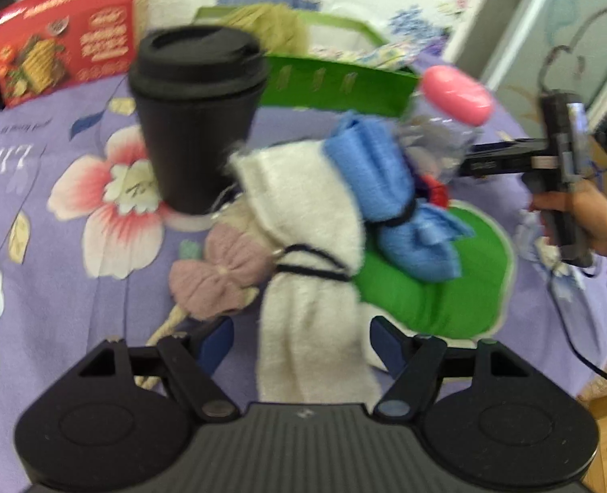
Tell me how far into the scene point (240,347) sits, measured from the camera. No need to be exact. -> It's 165mm away.
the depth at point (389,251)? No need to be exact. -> 193mm or so.
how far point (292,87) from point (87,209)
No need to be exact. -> Somewhere around 237mm.
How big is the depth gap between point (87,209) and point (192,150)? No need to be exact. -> 30mm.
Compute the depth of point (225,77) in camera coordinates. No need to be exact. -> It's 130mm away.
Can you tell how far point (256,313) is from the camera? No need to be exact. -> Somewhere near 179mm.
